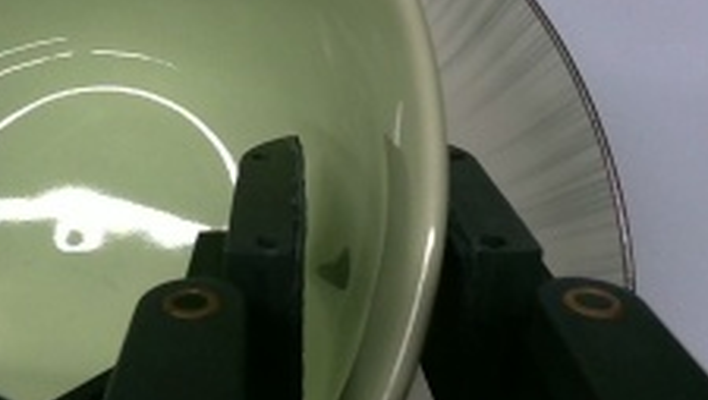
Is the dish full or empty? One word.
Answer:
Empty
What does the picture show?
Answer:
A black gripper straddles the rim of a shiny green dish, with a greyish, dark-rimmed round item beneath it on a pale surface.
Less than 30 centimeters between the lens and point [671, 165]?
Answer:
yes
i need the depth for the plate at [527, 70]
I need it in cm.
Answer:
12.1 centimeters
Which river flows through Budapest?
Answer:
The Danube
